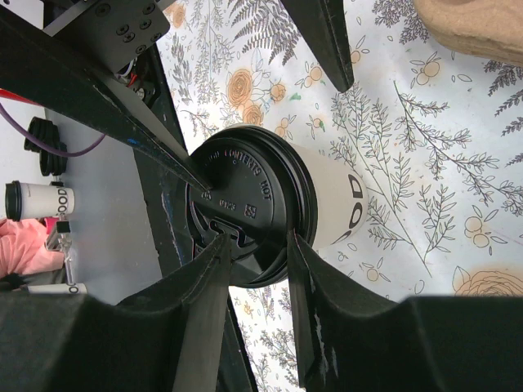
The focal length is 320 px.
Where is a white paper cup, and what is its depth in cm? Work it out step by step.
Location: (28, 200)
Opposite edges: (39, 184), (39, 217)
Apparent span = 217 - 184 = 33 px
Physical span ≈ 7.2 cm
Depth = focal length × physical span / apparent span = 320 × 7.2 / 33 = 69.8 cm
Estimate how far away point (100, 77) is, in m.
0.13
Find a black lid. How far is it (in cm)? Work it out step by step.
Location: (262, 196)
Opposite edges: (252, 127), (252, 287)
Apparent span = 287 - 127 = 160 px
Physical span ≈ 8.3 cm
Depth = focal length × physical span / apparent span = 320 × 8.3 / 160 = 16.6 cm
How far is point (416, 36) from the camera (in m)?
0.22
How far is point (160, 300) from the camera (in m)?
0.07
